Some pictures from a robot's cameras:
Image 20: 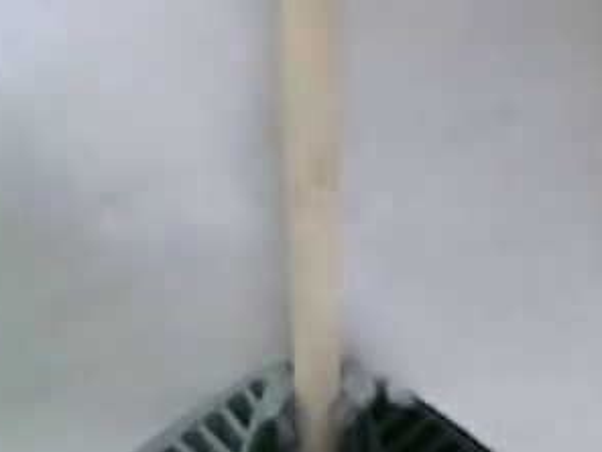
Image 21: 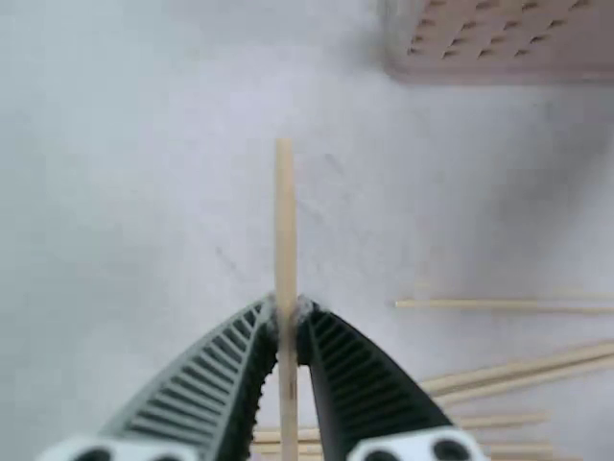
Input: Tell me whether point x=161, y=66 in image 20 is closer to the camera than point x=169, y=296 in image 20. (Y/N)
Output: Y
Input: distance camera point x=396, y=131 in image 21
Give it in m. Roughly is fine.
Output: Relative to the camera, point x=396, y=131 in image 21 sits at a depth of 0.21m.
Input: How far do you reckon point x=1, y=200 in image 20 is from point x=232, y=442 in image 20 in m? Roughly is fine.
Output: A string stretched from point x=1, y=200 in image 20 to point x=232, y=442 in image 20 would measure 0.04m.
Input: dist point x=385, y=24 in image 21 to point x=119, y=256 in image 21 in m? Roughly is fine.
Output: Measured point to point, point x=385, y=24 in image 21 and point x=119, y=256 in image 21 are 0.17m apart.
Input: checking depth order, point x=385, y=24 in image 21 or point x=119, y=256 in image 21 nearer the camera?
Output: Point x=385, y=24 in image 21 and point x=119, y=256 in image 21 differ in depth, and the closer of them is point x=385, y=24 in image 21.
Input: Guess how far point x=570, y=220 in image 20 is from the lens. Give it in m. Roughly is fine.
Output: The estimated depth of point x=570, y=220 in image 20 from the camera is 0.13m.
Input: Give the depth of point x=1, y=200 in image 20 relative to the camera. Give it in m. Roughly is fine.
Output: Measured from the camera, point x=1, y=200 in image 20 is 0.12m away.
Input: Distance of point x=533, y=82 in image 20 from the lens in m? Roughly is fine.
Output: From where the picture was taken, point x=533, y=82 in image 20 is about 0.12m away.
